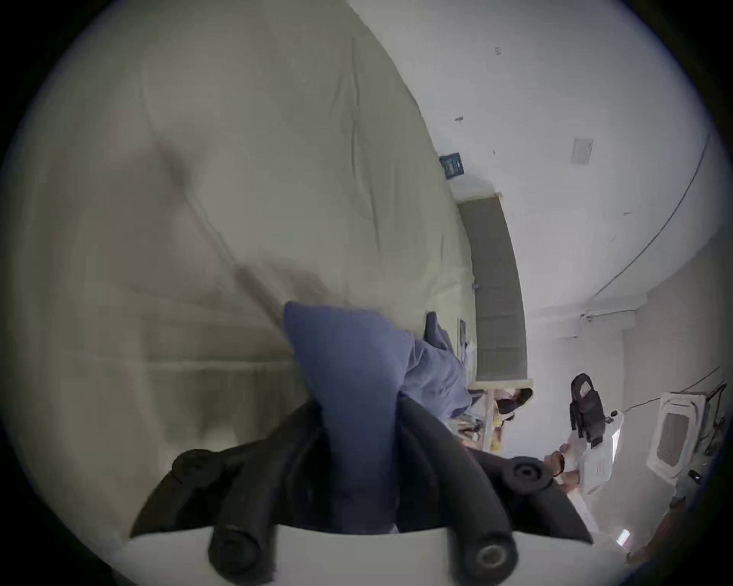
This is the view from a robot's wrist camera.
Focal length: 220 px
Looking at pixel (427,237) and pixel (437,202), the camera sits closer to pixel (427,237).
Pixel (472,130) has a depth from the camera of 82.5 centimeters.
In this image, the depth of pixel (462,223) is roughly 116.7 centimeters.
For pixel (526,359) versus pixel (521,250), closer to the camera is pixel (526,359).
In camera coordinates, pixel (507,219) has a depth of 144.1 centimeters.
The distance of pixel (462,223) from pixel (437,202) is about 74.4 centimeters.
